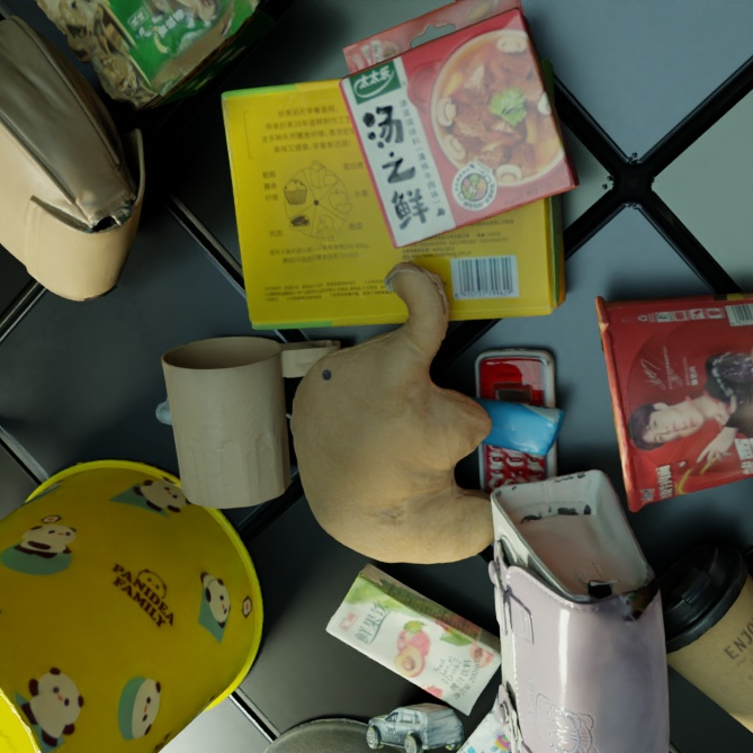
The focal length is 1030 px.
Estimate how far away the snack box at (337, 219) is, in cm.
67.7
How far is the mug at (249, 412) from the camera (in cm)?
73.9
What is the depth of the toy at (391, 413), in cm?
68.0
